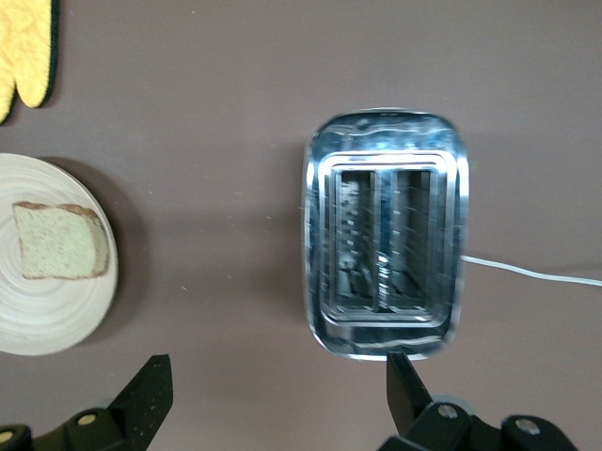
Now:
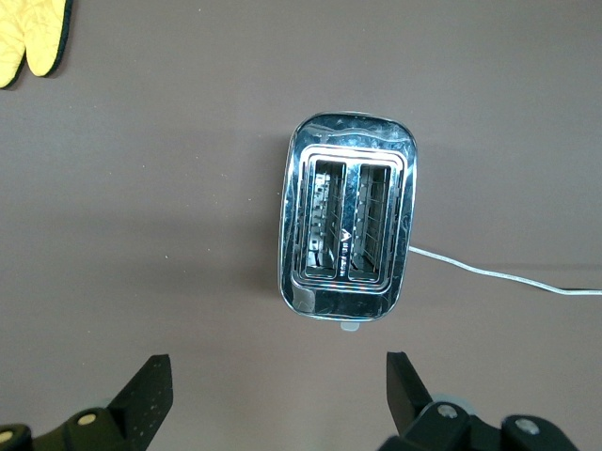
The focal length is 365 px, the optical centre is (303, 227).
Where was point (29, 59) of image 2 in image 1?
[20, 91]
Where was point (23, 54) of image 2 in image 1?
[14, 86]
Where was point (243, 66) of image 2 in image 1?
[246, 69]
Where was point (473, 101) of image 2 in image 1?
[520, 76]
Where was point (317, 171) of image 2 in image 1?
[342, 183]
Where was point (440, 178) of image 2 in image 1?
[487, 173]
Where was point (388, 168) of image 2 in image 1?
[427, 172]
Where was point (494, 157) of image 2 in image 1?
[551, 140]
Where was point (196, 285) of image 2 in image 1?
[219, 316]
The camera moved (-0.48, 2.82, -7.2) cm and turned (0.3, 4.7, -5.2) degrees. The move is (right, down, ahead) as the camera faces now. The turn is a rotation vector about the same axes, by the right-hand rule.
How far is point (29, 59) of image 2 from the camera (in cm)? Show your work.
Same point in image 1: (20, 91)
Lens distortion: small
With the camera's turn undone = (20, 91) rotated by (-0.3, -4.7, 5.2) degrees = (-16, 56)
Disparity in x = -16 - 29 = -45 px
Pixels from centre = -16 - 303 = -319 px
Depth = (focal length * move right - pixels from centre * move ahead) / disparity = (365 * (-0.48) - (-319) * (-7.2)) / (-45) = (-175.2 - 2296.8) / (-45) = -2472 / (-45) = 54.9 cm
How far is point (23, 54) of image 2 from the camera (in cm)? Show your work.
Same point in image 1: (14, 86)
Lens distortion: small
With the camera's turn undone = (14, 86) rotated by (-0.3, -4.7, 5.2) degrees = (-22, 49)
Disparity in x = -22 - 23 = -45 px
Pixels from centre = -22 - 303 = -325 px
Depth = (focal length * move right - pixels from centre * move ahead) / disparity = (365 * (-0.48) - (-325) * (-7.2)) / (-45) = (-175.2 - 2340) / (-45) = -2515.2 / (-45) = 55.9 cm
